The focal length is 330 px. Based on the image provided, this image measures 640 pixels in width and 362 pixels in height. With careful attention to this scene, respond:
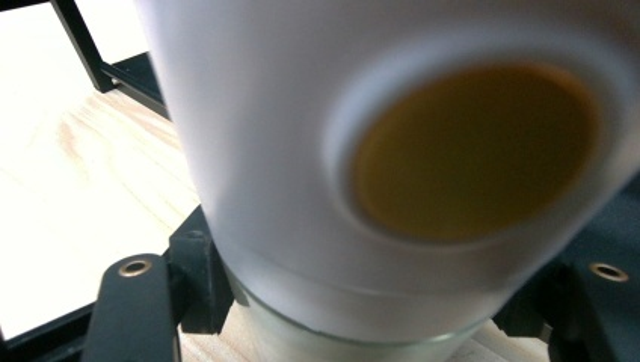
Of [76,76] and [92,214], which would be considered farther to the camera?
[76,76]

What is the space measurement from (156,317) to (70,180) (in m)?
0.164

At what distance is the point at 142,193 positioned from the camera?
0.570 feet

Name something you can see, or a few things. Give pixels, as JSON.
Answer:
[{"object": "white lid", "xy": [264, 151]}]

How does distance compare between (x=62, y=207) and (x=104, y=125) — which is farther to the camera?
(x=104, y=125)

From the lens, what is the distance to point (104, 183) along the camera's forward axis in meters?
0.177

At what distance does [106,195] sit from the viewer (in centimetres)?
17.1

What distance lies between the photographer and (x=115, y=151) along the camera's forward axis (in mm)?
196

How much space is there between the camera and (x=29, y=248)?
14.6 centimetres

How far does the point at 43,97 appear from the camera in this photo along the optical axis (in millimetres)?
233

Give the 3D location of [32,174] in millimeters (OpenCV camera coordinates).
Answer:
(-157, -4, 179)

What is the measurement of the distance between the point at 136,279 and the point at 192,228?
0.018 metres

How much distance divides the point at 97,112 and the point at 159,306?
0.218 m

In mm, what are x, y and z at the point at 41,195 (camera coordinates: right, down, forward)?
(-144, 8, 169)

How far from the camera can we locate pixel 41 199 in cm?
16.6

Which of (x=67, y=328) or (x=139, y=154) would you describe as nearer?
(x=67, y=328)

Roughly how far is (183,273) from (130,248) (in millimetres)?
92

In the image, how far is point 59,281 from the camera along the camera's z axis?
13.7 cm
